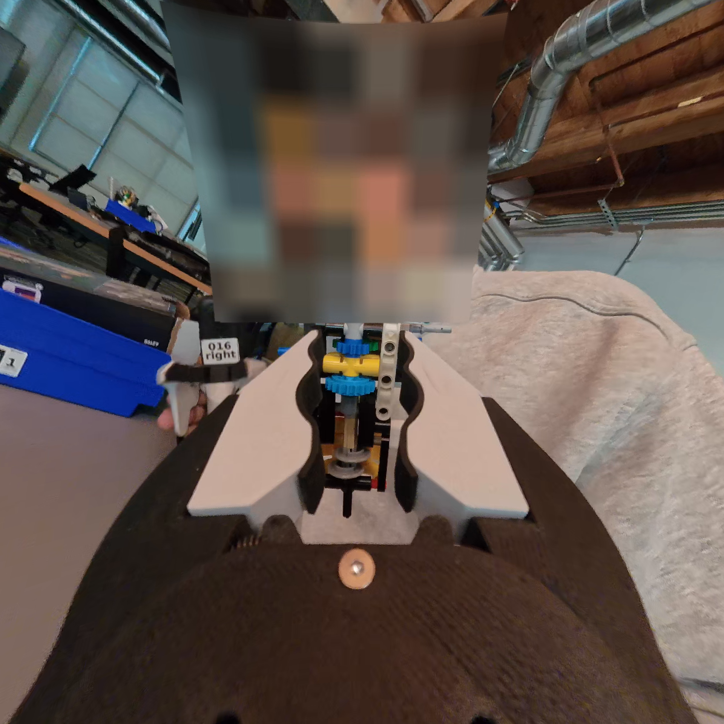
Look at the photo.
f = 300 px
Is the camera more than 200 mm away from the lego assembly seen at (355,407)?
Nope.
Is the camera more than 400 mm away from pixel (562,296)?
Nope.
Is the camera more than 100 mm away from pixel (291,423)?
Nope.
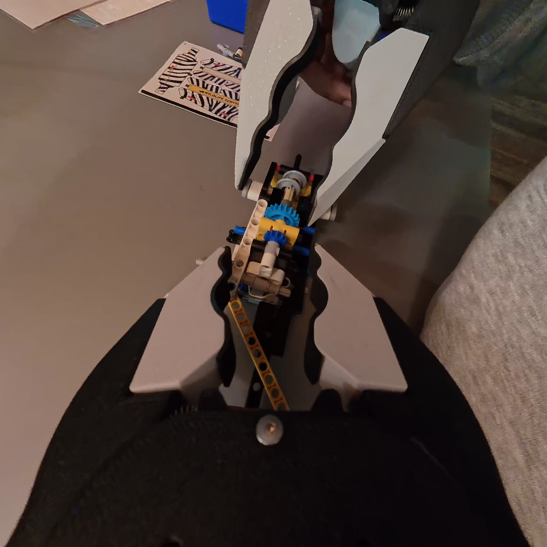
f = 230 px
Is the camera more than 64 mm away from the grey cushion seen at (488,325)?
Yep.
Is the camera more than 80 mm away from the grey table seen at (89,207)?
Yep.
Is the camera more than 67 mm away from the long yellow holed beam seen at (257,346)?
Yep.
